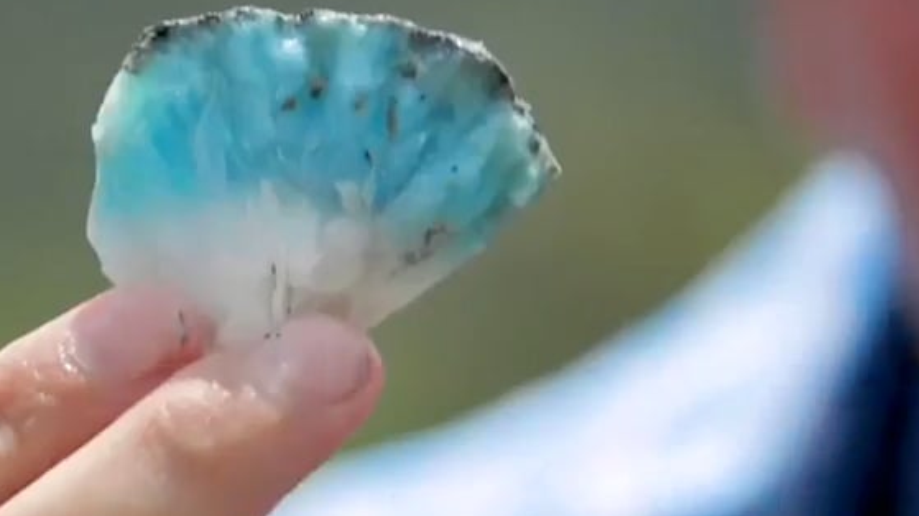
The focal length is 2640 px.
Question: longest dimension the blue gemstone at pixel 304,165
[cm]
Answer: Based on the photo, the length of the blue gemstone at pixel 304,165 is estimated at 5.0 centimeters.

